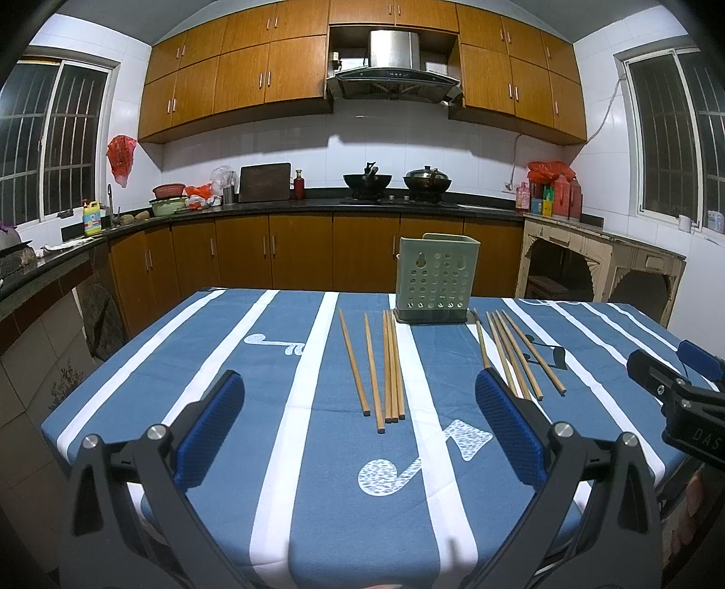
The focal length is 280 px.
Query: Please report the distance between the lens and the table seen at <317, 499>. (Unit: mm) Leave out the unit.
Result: 174
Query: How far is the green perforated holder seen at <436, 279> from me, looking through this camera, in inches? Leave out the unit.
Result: 17.6
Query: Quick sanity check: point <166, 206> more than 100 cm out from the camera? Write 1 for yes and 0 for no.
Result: 1
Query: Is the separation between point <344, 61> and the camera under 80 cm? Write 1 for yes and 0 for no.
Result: 0
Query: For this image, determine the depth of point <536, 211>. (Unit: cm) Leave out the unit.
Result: 182.4
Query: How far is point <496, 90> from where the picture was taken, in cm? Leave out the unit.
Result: 136.4
